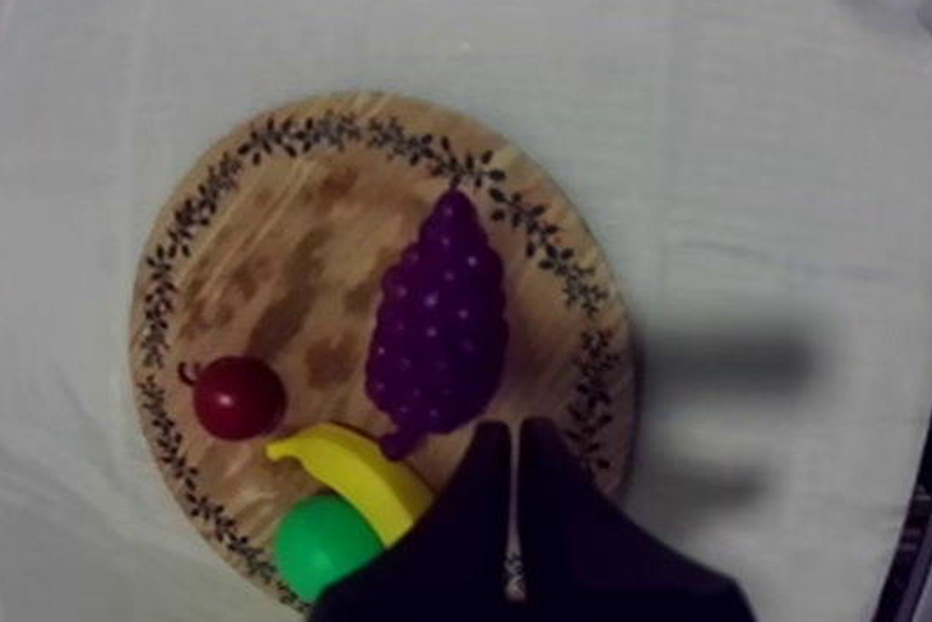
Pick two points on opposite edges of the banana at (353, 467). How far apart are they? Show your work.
Real span ≈ 3.4 cm
Endpoints: (336, 491), (373, 442)
Span in pixels = √((373 − 336)² + (491 − 442)²) = 61 px
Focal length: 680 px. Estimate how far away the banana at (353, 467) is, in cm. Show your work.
Depth = focal length × real span ÷ span in pixels = 680 × 3.4 ÷ 61 = 37.9 cm
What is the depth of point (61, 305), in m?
0.44
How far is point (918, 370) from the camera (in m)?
0.31
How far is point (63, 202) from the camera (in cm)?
42.8
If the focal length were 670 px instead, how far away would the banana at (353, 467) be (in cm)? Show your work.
Depth = focal length × real span ÷ span in pixels = 670 × 3.4 ÷ 61 = 37.3 cm
